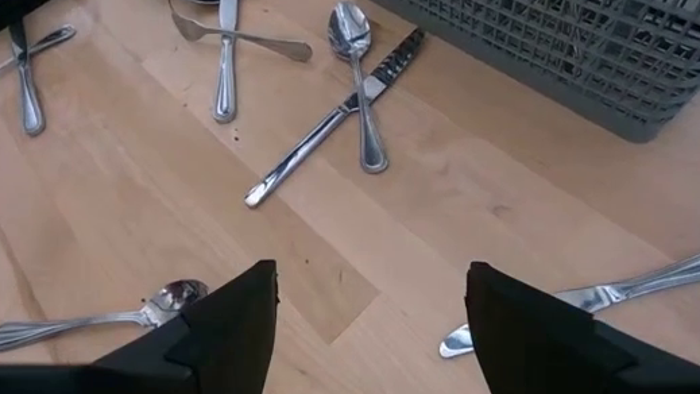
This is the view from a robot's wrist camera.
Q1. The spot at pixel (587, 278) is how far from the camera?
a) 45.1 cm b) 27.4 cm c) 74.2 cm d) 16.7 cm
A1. b)

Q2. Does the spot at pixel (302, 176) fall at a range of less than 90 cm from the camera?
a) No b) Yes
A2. b)

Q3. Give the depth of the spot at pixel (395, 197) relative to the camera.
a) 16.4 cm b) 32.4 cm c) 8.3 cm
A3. b)

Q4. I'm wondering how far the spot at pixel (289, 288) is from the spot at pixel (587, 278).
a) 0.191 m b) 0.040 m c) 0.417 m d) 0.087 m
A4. a)

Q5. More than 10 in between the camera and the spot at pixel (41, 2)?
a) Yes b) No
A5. a)

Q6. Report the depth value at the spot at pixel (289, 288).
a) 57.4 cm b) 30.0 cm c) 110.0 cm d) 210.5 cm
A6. b)

